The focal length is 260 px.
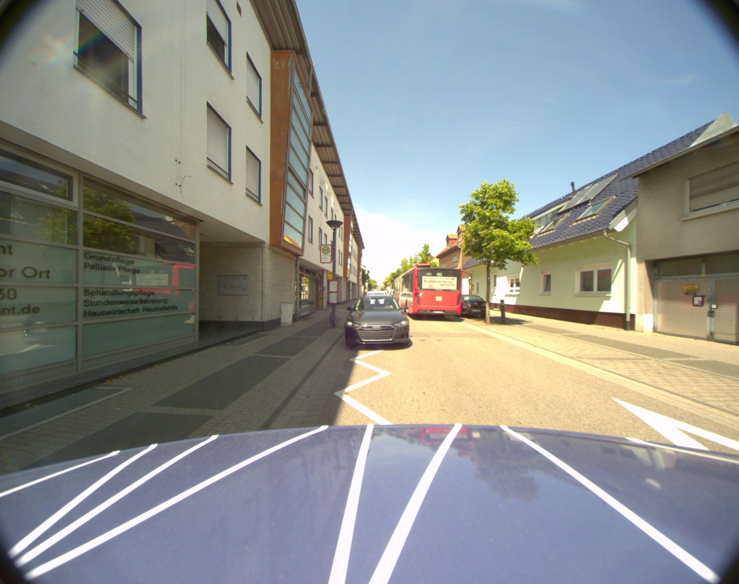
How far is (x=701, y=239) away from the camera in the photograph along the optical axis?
8064mm

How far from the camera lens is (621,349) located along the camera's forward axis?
25.1 feet

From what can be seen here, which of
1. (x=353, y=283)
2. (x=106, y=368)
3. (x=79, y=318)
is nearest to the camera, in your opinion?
(x=79, y=318)

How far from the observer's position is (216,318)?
9354 mm

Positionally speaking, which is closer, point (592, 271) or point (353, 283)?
point (592, 271)

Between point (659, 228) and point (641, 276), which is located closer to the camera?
point (659, 228)

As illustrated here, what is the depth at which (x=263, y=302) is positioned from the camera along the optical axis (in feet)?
29.6

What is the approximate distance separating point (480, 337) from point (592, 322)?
6530 mm

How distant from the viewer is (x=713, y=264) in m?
8.04

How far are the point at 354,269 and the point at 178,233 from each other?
3523 cm

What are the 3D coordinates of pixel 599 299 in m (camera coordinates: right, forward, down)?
(10.22, 11.63, 0.20)

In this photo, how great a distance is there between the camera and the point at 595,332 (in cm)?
1067

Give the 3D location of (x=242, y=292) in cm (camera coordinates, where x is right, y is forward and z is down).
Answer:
(-449, 904, -8)

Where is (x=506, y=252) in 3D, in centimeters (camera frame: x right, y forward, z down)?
(585, 1120, -181)

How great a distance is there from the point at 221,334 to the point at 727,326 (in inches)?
620

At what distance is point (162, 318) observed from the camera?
542 cm

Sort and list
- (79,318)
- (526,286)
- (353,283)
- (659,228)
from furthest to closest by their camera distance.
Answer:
(353,283) → (526,286) → (659,228) → (79,318)

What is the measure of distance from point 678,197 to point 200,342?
15.7 m

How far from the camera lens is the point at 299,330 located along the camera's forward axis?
10635mm

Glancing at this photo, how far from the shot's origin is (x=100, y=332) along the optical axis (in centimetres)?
419

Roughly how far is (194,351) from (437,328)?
29.3 feet

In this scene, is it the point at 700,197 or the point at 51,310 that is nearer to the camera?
the point at 51,310

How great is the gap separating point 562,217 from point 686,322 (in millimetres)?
8289
